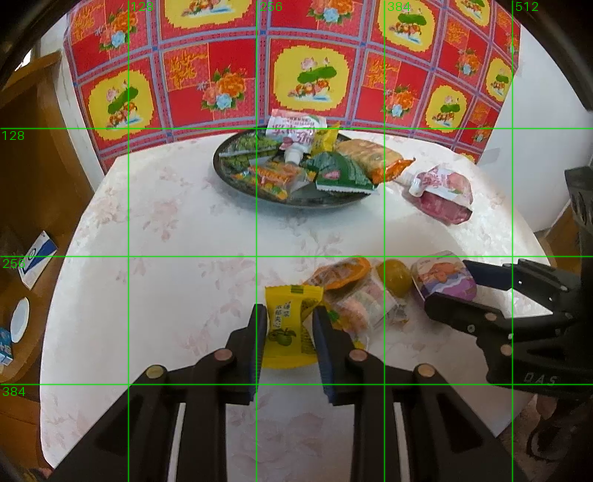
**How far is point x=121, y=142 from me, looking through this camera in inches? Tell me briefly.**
10.4 inches from the camera.

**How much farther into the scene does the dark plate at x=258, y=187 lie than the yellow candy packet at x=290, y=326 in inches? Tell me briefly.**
The dark plate at x=258, y=187 is farther by 2.4 inches.

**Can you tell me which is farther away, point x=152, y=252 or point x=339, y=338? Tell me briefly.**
Point x=152, y=252, by depth.

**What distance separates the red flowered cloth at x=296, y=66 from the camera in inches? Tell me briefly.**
9.6 inches or so.

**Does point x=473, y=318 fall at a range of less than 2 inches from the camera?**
no

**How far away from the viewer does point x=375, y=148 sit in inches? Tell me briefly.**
Looks like 7.9 inches.

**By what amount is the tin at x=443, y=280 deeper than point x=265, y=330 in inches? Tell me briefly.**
That's about 1.0 inches.

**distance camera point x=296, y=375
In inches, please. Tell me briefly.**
Maybe 4.5 inches.

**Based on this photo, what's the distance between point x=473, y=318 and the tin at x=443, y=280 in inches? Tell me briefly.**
Approximately 1.8 inches.

